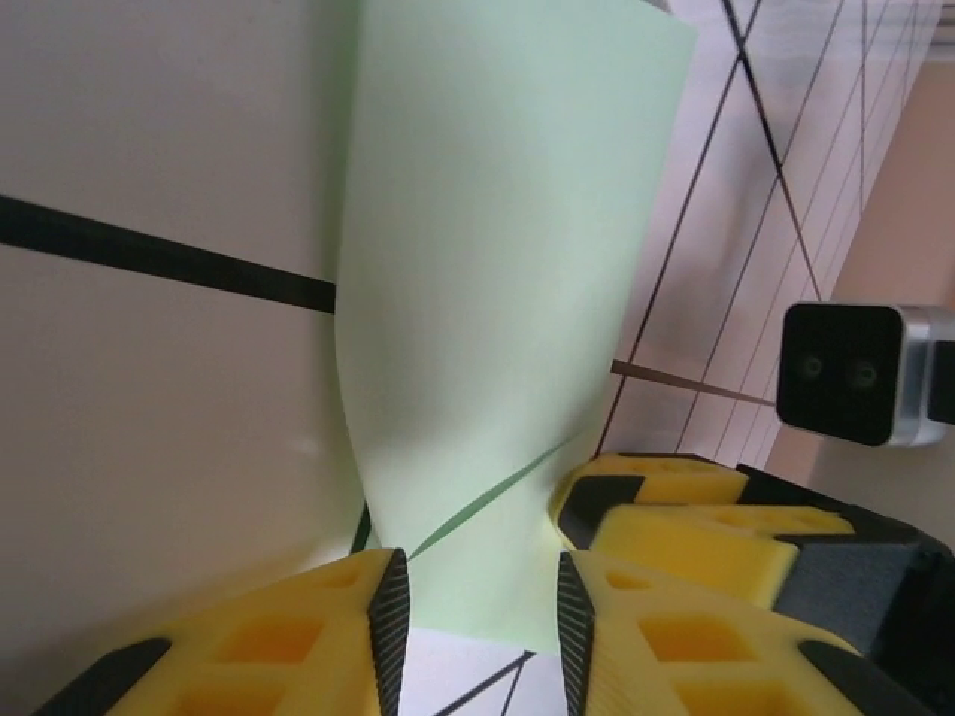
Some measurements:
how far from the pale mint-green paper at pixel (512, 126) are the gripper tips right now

Approximately 0.073 metres

